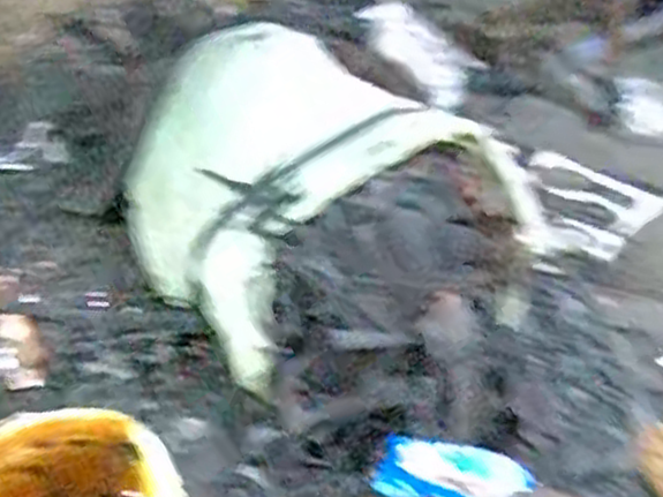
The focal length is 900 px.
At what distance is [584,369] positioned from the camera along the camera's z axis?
1553 millimetres

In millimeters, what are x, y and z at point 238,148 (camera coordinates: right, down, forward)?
(-171, -182, 1656)

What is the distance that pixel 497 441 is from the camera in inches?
55.72

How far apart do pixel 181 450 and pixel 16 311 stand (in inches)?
15.30

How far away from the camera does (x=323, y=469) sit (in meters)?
1.379

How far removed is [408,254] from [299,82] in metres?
0.449

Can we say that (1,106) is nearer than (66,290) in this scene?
No

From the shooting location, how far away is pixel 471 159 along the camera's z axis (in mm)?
1437

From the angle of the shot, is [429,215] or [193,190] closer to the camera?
[429,215]

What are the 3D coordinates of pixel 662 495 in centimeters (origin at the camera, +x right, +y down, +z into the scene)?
(53.1, 39.6, 143.6)

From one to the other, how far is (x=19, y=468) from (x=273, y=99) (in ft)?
3.840

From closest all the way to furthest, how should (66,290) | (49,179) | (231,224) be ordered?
1. (231,224)
2. (66,290)
3. (49,179)

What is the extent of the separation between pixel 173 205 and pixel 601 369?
794 mm

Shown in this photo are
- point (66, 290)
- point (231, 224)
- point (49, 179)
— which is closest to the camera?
point (231, 224)

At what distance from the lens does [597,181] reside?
1.920m

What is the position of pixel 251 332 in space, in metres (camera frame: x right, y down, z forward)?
(-0.124, 0.131, 1.391)

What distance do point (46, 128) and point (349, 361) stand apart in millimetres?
837

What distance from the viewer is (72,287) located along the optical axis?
1535 mm

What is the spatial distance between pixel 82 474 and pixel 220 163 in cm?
107.2

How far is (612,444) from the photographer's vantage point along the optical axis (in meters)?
1.476

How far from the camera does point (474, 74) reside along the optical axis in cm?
209.5

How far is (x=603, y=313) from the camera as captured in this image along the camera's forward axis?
5.437 feet

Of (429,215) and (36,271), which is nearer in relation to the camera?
(429,215)
